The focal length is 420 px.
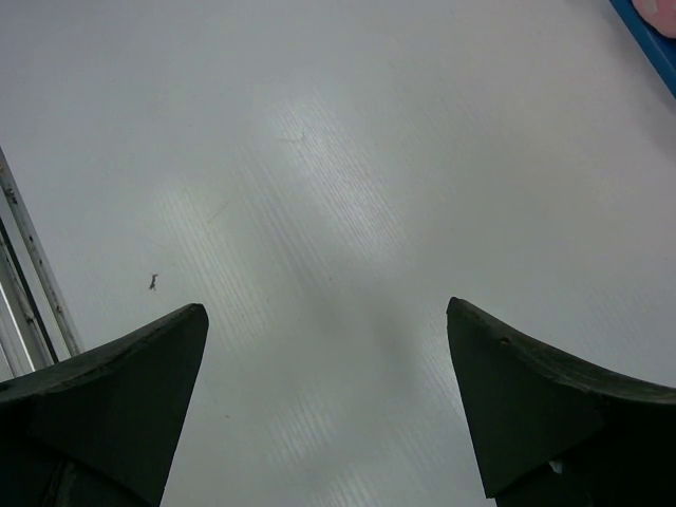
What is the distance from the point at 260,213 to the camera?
12.43 inches

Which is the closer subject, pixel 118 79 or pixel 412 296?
pixel 412 296

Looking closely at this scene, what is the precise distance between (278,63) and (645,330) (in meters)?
0.330

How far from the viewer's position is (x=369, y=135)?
31.6cm

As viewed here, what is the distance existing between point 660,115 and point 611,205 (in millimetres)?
77

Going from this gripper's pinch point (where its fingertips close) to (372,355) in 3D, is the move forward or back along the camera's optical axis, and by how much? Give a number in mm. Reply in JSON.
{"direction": "forward", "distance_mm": 142}

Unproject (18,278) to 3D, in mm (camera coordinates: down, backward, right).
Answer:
(18, -335, -261)

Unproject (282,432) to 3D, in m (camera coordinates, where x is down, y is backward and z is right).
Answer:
(0.123, -0.290, -0.040)

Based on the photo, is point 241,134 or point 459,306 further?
point 241,134

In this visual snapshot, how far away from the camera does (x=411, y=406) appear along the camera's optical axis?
284mm

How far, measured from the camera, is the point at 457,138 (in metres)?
0.309

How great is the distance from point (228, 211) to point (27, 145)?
0.189 meters

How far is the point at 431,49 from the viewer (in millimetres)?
322

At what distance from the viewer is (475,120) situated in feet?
1.016

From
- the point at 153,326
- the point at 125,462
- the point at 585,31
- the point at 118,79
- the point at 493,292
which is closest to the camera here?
the point at 125,462

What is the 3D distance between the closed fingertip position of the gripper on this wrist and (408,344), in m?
0.156

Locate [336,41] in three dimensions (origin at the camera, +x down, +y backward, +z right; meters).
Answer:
(-0.172, -0.331, -0.003)

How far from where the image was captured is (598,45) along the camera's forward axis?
309 mm

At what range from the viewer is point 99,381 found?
0.084 metres

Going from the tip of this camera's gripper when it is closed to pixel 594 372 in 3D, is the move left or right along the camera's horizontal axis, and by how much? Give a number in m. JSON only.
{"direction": "right", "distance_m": 0.055}

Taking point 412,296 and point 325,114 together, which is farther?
point 325,114

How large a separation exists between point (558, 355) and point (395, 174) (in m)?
0.233

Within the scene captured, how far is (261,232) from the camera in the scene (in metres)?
0.314

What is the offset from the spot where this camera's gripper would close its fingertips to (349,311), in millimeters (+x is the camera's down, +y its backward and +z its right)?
(19, -149, 12)

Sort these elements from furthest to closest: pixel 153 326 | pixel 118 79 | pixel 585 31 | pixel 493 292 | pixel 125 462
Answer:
1. pixel 118 79
2. pixel 585 31
3. pixel 493 292
4. pixel 153 326
5. pixel 125 462

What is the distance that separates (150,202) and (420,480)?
284 mm

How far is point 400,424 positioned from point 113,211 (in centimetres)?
27.1
